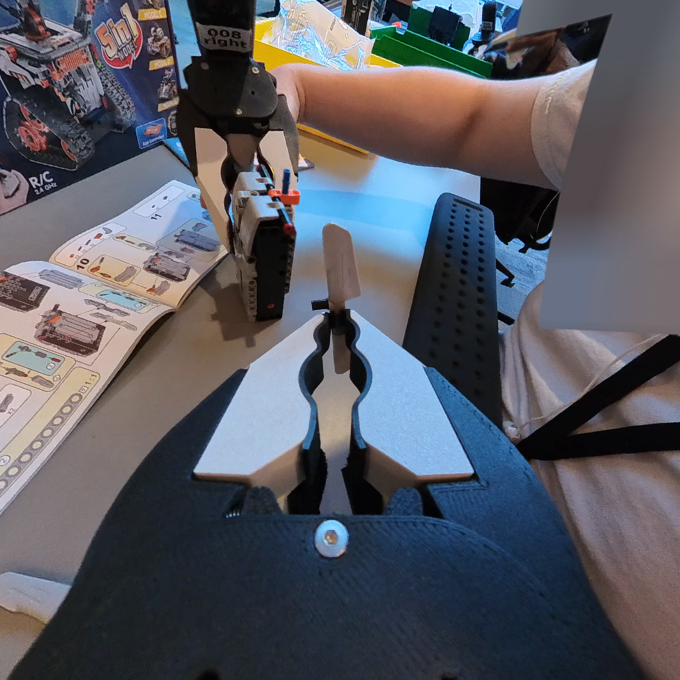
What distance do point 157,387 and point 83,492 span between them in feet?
0.24

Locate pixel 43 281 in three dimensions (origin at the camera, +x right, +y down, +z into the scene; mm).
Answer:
(-243, -48, 234)

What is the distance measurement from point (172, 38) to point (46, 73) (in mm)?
176

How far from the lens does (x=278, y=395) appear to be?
0.09 metres

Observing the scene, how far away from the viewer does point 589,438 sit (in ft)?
0.61

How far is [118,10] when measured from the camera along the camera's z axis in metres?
0.29

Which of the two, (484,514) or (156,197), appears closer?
(484,514)

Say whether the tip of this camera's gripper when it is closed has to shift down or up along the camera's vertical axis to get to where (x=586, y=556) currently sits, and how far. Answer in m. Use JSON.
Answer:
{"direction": "down", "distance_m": 0.147}

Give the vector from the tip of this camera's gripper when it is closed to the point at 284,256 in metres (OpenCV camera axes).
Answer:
(-0.043, -0.051, 0.070)

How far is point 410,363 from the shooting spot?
0.320 feet

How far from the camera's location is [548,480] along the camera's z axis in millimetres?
213

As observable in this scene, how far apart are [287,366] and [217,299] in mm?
218

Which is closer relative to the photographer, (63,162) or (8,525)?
(8,525)

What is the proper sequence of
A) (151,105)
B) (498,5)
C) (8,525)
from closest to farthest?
(8,525)
(151,105)
(498,5)

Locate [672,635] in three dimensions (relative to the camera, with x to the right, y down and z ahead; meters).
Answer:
(0.163, 0.144, 0.140)

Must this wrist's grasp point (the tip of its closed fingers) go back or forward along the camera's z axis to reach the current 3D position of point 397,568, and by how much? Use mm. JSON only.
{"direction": "back", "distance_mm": 106}

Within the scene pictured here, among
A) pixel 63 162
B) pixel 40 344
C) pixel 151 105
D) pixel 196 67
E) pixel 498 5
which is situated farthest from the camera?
pixel 498 5

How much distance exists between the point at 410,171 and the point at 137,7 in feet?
1.42

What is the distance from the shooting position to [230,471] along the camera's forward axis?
0.213ft

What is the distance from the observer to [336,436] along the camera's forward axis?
23.1cm

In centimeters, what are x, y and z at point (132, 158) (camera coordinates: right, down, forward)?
(-27.6, -24.2, 38.0)

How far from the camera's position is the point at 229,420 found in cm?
7.7

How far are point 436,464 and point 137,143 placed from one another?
1.688 ft

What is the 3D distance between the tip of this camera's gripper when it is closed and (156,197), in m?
0.33

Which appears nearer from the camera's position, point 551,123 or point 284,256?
point 284,256

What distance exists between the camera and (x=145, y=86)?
0.35 m

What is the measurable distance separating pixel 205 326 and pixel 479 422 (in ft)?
0.81
